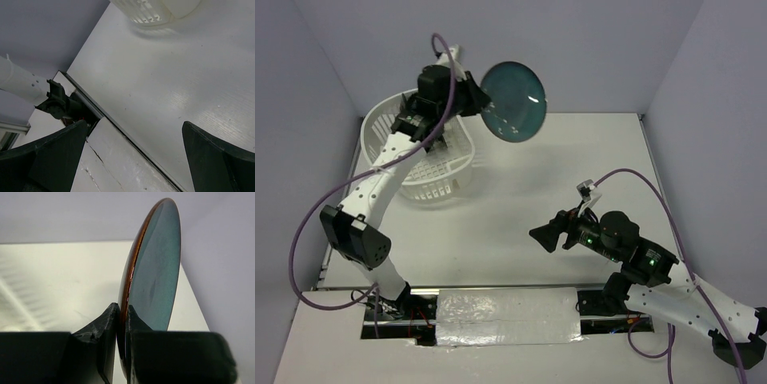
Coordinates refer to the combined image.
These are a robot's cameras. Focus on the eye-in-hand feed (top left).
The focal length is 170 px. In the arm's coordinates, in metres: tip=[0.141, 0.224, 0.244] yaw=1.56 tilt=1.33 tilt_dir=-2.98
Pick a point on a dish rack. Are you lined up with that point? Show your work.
Dish rack: pixel (154, 11)
Spot straight below the gripper: (205, 152)
Error right in the picture ≈ -0.059 m
Error up in the picture ≈ 0.340 m
Picture right, in the arm's axes = (cos(yaw), sin(yaw)) = (cos(1.56), sin(1.56)) = (0.011, 1.000)
Picture up, in the arm's axes = (-sin(yaw), cos(yaw)) = (-1.000, 0.011)
Move = error right * picture right + error up * picture up = -0.059 * (0.011, 1.000) + 0.340 * (-1.000, 0.011) = (-0.341, -0.055) m
Goal = tip + move = (0.141, 0.224) + (-0.341, -0.055) = (-0.200, 0.169) m
Length of the move = sqrt((-0.341)^2 + (-0.055)^2) = 0.345 m
Lined up (within 0.02 m)? 0.345 >= 0.02, so no
